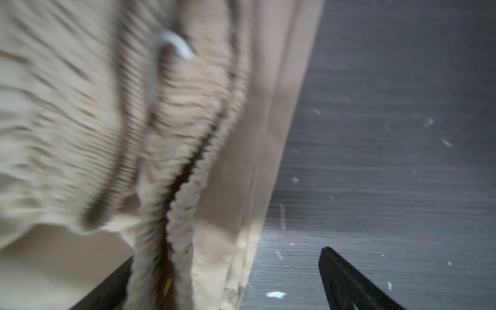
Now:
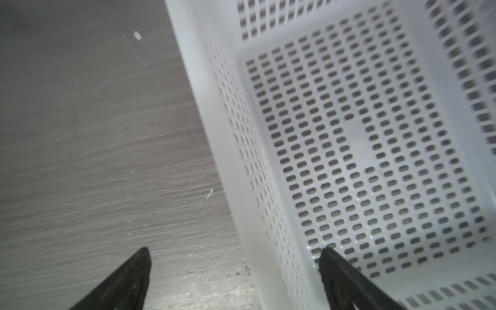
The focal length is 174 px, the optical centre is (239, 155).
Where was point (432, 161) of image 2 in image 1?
out of view
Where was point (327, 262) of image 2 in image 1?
on the gripper
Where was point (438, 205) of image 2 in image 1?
out of view
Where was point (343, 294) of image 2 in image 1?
on the gripper
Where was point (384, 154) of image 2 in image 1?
out of view
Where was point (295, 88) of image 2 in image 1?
out of view
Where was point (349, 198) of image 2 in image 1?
out of view
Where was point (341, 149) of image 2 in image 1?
out of view
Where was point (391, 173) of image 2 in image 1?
out of view
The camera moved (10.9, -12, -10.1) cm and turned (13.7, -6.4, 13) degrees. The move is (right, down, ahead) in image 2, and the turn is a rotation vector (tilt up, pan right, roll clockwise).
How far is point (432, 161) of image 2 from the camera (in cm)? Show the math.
Match in image 1: out of view, so can't triangulate
Depth ≈ 17.8 cm
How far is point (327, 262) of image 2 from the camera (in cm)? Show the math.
Match in image 1: it moves with the camera, so can't triangulate
Depth ≈ 8.7 cm
